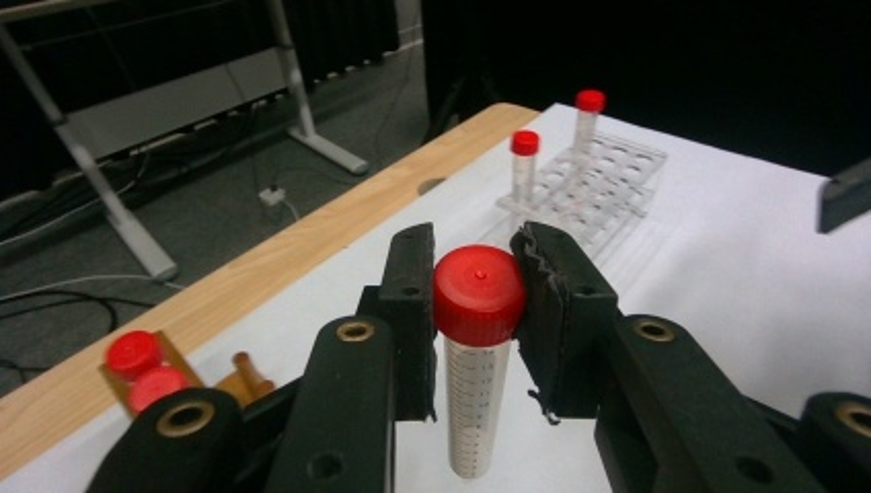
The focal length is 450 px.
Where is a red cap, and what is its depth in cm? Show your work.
Pixel: (479, 296)
Edge pixels: (479, 245), (479, 346)
Size in pixels = 346 - 245 = 101 px
Physical size ≈ 2.1 cm
Distance from the camera = focal length * physical size / size in pixels = 450 * 2.1 / 101 = 9.4 cm
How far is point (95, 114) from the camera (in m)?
1.335
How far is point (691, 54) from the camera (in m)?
0.934
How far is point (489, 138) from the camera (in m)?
0.623
